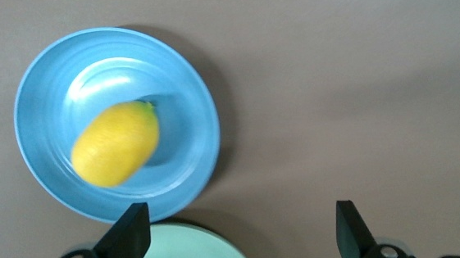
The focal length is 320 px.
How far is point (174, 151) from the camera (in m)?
0.316
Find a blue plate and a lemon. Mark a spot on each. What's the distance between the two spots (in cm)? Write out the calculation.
Blue plate: pixel (193, 106), depth ~ 30.3 cm
Lemon: pixel (115, 142), depth ~ 26.0 cm
Offset across the image ~ 6.2 cm
Depth offset = 30.3 - 26.0 = 4.3 cm
Distance = sqrt(offset across the image**2 + depth offset**2) = sqrt(6.2**2 + 4.3**2) = 7.5 cm
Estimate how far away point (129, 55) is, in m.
0.294
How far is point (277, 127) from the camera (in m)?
0.318
